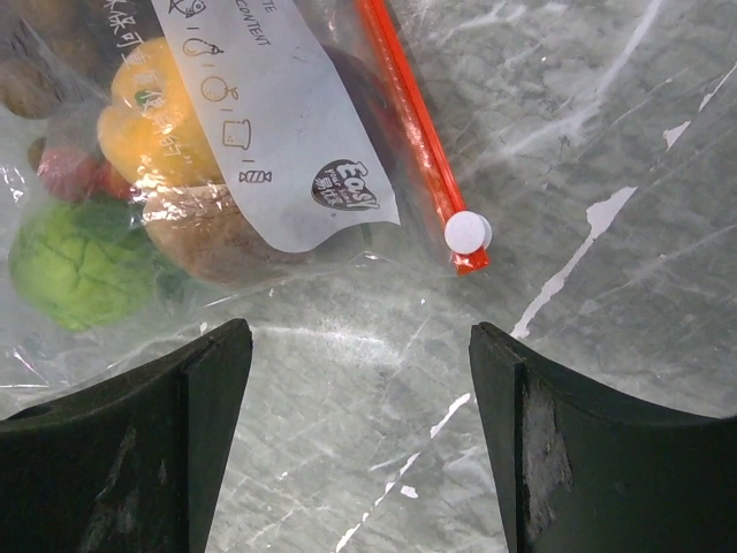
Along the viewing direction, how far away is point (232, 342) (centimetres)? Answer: 13.1 cm
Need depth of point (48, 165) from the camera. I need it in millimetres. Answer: 210 mm
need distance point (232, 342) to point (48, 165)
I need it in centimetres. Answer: 15.4 cm
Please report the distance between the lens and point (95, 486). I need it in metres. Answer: 0.067 m
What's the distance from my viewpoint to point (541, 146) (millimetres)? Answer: 188 mm
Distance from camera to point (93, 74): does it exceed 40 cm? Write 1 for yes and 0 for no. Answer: 0
